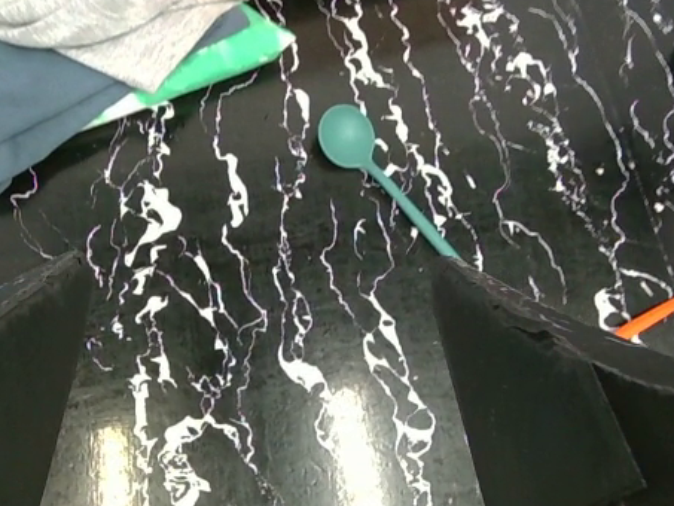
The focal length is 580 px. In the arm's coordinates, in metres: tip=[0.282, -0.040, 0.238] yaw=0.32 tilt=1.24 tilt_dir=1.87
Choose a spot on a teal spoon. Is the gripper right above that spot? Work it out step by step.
Teal spoon: pixel (345, 133)
Where the gripper would land: (237, 358)
Offset right in the picture ≈ 0.069 m
Offset up in the picture ≈ 0.152 m
Picture right, in the arm's axes = (cos(yaw), sin(yaw)) = (cos(0.32), sin(0.32)) = (0.949, 0.315)
Picture up, in the arm's axes = (-sin(yaw), cos(yaw)) = (-0.315, 0.949)
Move = offset right · picture right + offset up · picture up = 0.069 · (0.949, 0.315) + 0.152 · (-0.315, 0.949) = (0.018, 0.166) m
New position = tip + move = (0.282, -0.040) + (0.018, 0.166) = (0.300, 0.126) m
Distance to move = √(0.018² + 0.166²) = 0.167 m
Lined up (within 0.02 m)? 0.167 ≥ 0.02, so no
